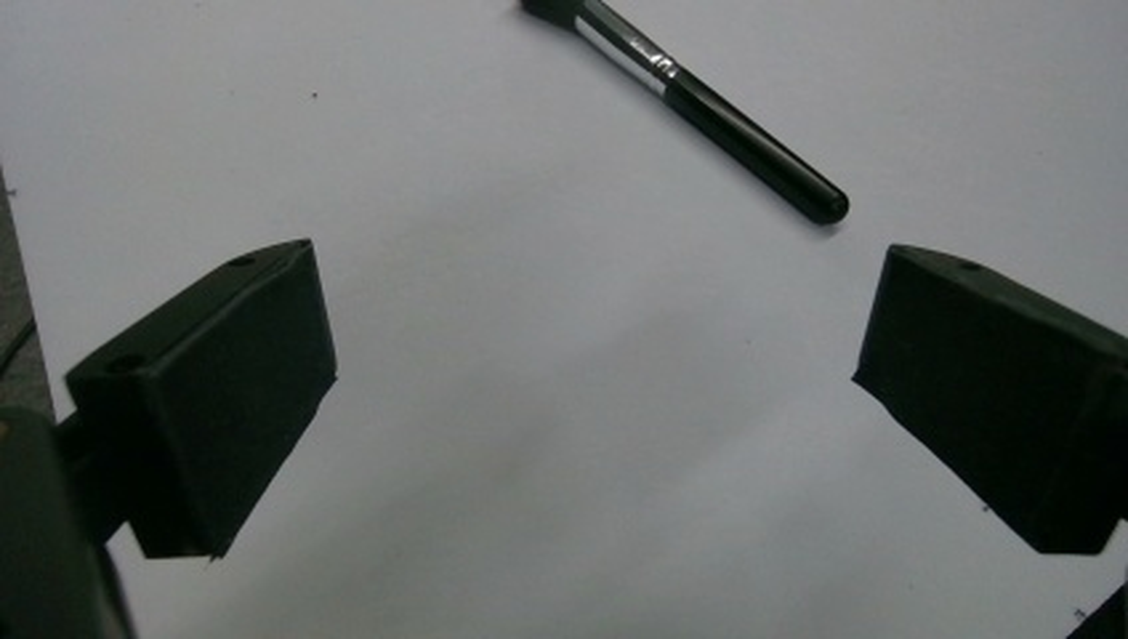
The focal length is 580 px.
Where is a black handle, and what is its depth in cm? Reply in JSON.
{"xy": [820, 201], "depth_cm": 18.1}
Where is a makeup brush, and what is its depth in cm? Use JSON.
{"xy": [786, 182], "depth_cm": 18.6}
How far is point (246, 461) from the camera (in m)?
0.072
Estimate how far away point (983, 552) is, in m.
0.144
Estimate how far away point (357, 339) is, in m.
0.157
